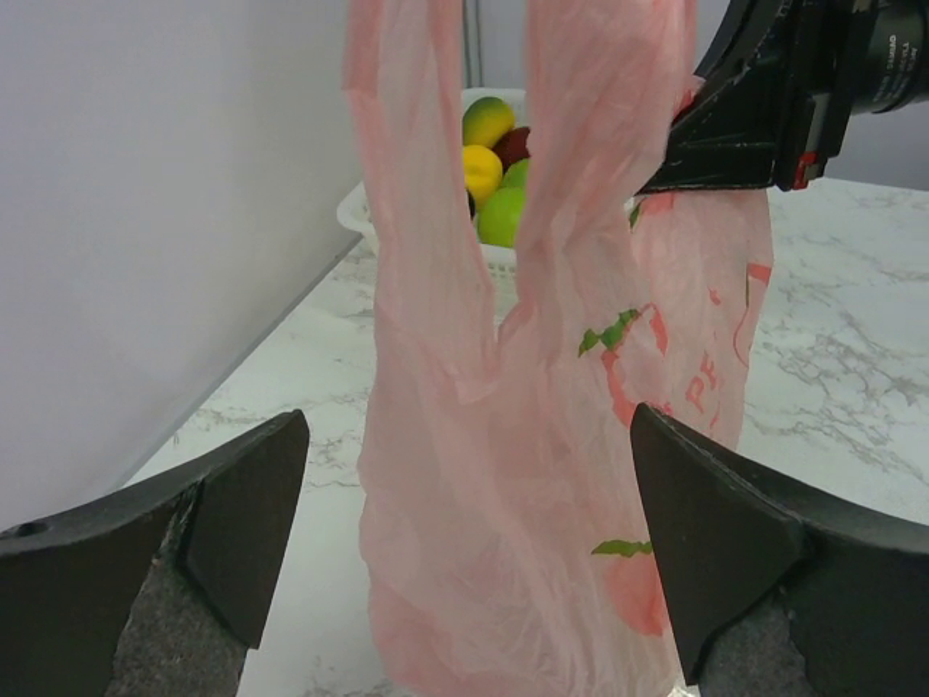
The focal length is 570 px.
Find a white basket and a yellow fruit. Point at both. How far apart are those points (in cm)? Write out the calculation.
White basket: at (353, 214), depth ≈ 56.7 cm
Yellow fruit: at (488, 119), depth ≈ 70.4 cm
Difference in the image plane ≈ 20.4 cm
Depth difference = 70.4 − 56.7 = 13.7 cm
Straight-line distance = √(difference in the image plane² + depth difference²) = √(20.4² + 13.7²) = 24.6 cm
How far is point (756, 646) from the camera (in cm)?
8.4
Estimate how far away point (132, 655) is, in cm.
7.5
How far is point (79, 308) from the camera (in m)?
0.426
